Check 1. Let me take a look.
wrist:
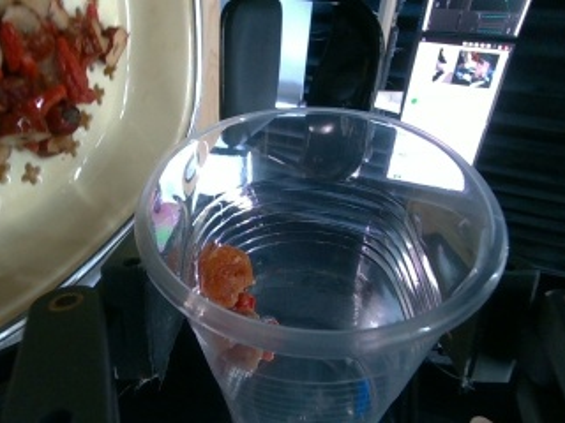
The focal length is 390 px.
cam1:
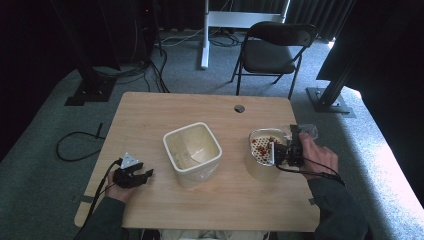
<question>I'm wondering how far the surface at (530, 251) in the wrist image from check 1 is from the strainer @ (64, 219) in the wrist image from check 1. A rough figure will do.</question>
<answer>2.81 meters</answer>
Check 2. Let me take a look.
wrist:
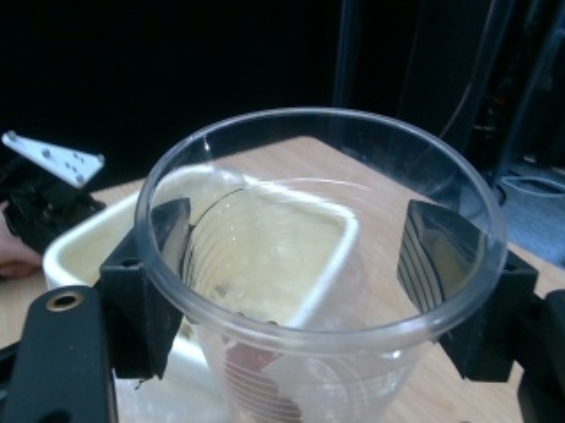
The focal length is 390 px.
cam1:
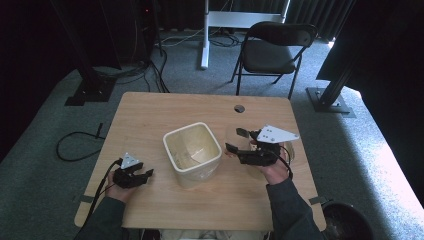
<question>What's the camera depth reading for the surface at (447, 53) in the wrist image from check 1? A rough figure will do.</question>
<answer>1.72 meters</answer>
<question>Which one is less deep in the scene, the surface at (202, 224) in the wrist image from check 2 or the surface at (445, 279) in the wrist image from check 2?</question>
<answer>The surface at (445, 279) in the wrist image from check 2</answer>
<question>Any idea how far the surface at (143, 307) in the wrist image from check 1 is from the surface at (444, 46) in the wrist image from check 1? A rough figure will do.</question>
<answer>1.94 meters</answer>
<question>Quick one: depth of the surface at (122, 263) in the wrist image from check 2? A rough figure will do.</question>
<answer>0.07 meters</answer>
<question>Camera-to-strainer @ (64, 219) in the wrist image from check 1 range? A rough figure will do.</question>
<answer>0.12 meters</answer>
